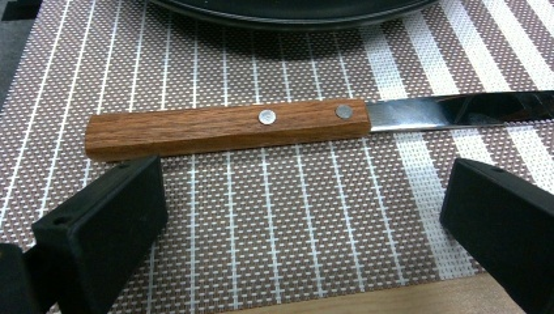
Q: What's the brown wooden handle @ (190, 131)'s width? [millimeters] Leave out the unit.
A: 14
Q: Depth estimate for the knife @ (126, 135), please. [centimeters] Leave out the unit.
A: 9.3
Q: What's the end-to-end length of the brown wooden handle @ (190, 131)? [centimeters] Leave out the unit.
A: 9.5
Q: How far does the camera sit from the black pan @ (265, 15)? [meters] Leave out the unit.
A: 0.108
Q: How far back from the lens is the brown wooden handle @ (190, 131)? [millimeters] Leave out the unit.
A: 95
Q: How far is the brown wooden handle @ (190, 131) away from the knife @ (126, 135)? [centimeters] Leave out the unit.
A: 2.1
